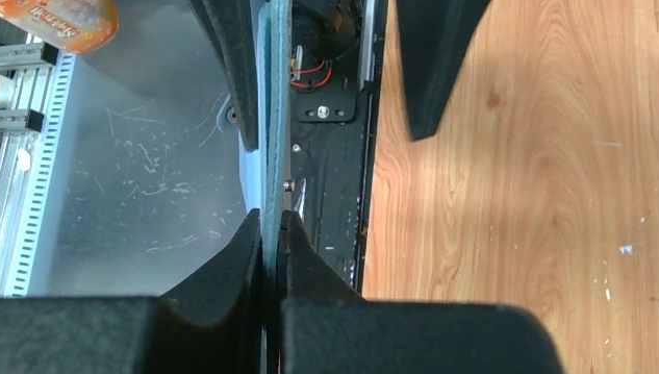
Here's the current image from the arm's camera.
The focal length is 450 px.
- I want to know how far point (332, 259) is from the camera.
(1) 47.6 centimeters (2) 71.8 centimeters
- 1
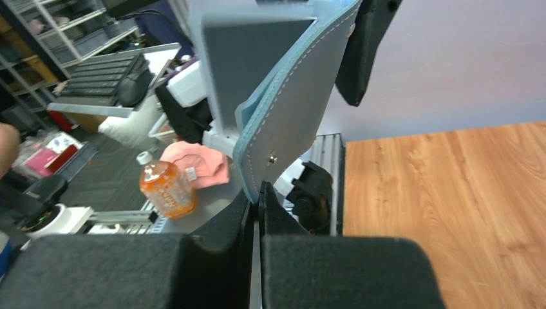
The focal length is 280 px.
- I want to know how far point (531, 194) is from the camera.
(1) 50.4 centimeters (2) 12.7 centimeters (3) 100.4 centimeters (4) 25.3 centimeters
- 1
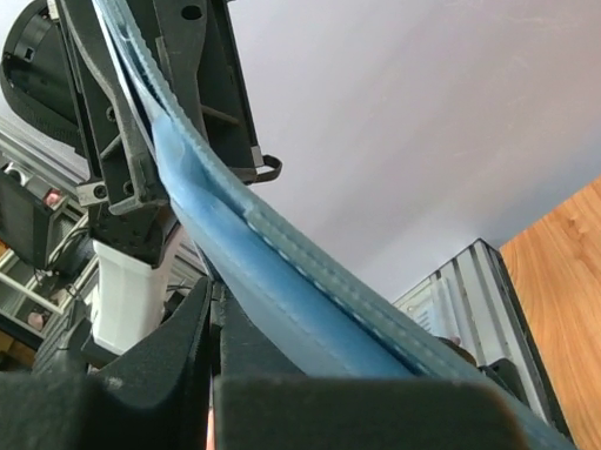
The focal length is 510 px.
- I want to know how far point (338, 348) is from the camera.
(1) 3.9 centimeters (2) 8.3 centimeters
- 2
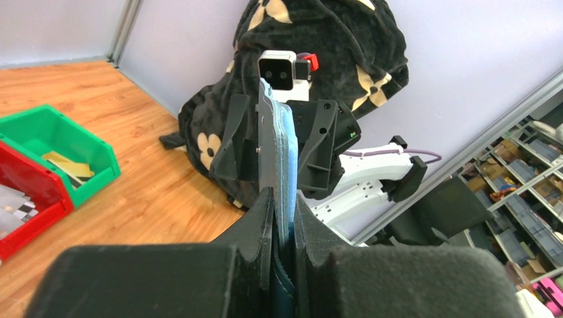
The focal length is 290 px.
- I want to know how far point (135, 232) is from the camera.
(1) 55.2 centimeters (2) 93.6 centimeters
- 1
